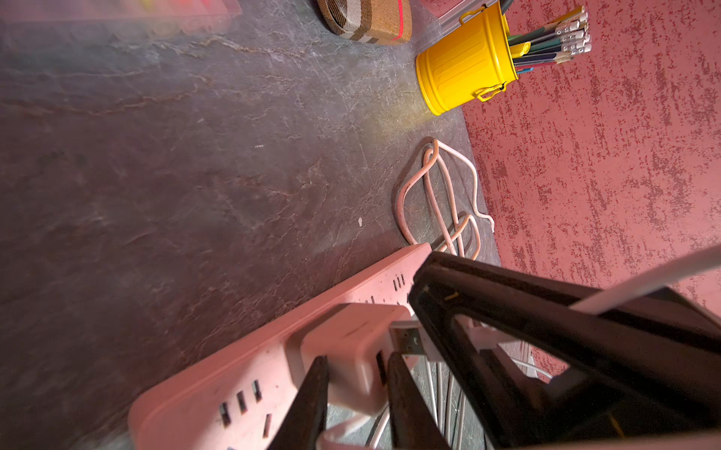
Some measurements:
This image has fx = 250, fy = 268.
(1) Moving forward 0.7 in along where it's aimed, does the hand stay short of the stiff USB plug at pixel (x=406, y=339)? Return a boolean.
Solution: False
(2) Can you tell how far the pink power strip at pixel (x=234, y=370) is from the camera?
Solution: Around 3.9 in
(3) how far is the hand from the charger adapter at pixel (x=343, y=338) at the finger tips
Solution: Around 0.4 in
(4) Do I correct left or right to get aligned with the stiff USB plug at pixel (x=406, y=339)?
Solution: Right
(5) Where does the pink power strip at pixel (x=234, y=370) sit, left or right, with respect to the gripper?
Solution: Left
